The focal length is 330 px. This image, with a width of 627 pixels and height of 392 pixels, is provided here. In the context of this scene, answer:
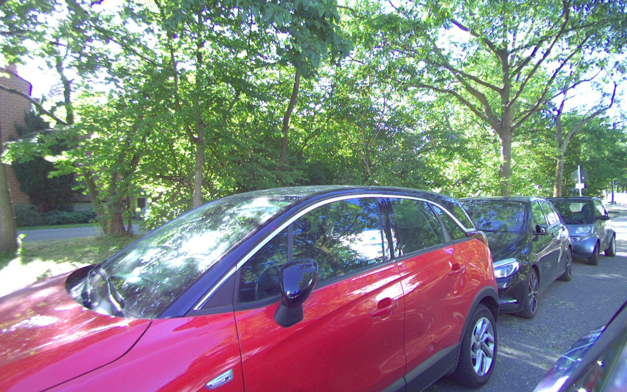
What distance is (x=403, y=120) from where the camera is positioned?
9.94m

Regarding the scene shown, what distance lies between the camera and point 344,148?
1385 cm

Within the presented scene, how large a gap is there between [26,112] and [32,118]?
0.37 m

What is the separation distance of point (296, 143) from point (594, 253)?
8965 mm

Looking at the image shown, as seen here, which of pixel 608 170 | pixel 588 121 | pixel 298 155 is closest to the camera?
pixel 298 155

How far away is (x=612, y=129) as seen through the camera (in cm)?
2925

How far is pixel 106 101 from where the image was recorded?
27.6ft

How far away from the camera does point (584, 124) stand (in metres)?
22.4

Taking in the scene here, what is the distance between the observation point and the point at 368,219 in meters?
3.70

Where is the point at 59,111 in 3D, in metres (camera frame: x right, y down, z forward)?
(-8.40, -2.69, 10.71)

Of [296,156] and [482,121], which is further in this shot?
[482,121]

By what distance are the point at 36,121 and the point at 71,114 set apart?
258 inches

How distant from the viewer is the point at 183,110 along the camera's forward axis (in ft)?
15.6

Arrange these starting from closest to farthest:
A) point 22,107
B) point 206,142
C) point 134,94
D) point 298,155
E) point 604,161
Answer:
point 134,94 < point 206,142 < point 298,155 < point 22,107 < point 604,161

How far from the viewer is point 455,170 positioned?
1318cm

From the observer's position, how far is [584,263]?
7.50m

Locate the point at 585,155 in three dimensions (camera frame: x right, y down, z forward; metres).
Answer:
(21.29, -3.09, 26.15)

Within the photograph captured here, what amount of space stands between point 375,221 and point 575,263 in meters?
6.41

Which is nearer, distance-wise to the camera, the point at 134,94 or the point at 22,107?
the point at 134,94

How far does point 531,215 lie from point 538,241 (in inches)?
21.1

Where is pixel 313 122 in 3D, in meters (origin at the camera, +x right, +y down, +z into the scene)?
(-0.02, -2.33, 10.77)

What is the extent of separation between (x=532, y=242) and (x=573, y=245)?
283 cm

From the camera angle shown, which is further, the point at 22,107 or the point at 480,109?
the point at 22,107
